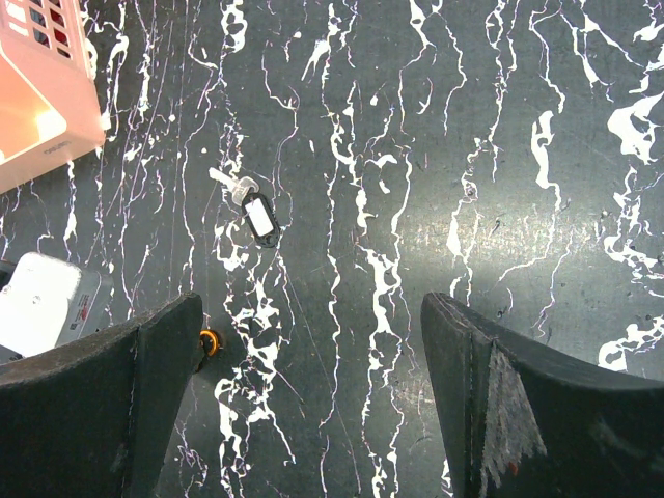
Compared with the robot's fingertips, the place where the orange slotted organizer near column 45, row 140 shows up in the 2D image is higher.
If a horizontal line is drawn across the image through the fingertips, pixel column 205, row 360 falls below it.
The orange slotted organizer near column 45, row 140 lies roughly 35.1 cm from the fingertips.
